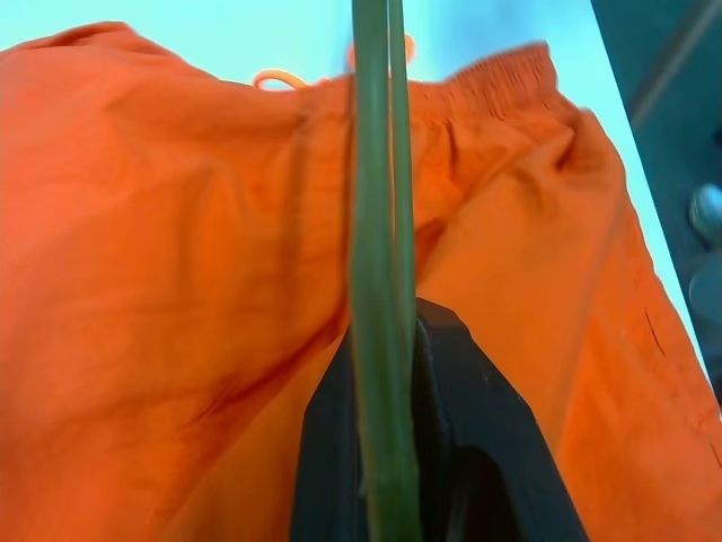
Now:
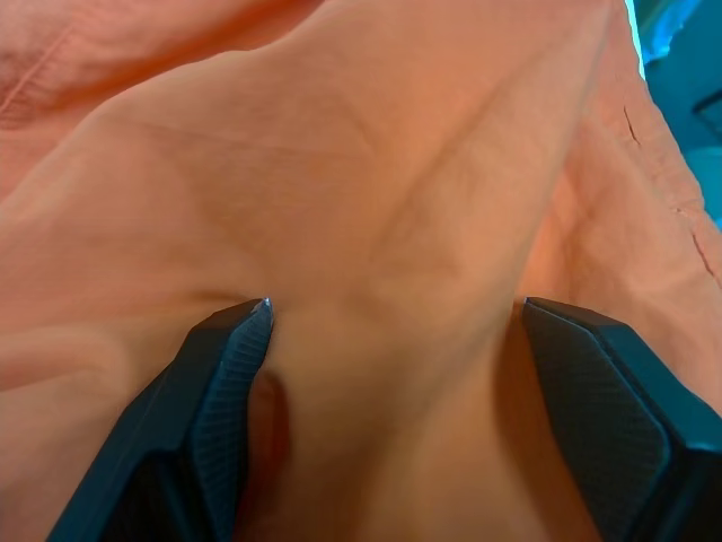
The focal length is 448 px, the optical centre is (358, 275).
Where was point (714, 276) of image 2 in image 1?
out of view
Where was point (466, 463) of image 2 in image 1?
out of view
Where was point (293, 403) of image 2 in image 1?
out of view
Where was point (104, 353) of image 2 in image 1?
out of view
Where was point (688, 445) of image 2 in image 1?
out of view
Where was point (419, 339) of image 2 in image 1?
out of view
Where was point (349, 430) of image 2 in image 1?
out of view
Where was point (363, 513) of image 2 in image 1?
out of view
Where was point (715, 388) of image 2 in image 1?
out of view
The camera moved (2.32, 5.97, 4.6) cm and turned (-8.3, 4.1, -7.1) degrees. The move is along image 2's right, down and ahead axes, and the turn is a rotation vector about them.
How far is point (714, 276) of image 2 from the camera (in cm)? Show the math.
Same point in image 1: out of view, so can't triangulate
Depth by eye ≈ 10.4 cm
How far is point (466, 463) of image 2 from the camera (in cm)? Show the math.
Same point in image 1: out of view, so can't triangulate
Depth by eye ≈ 8.3 cm
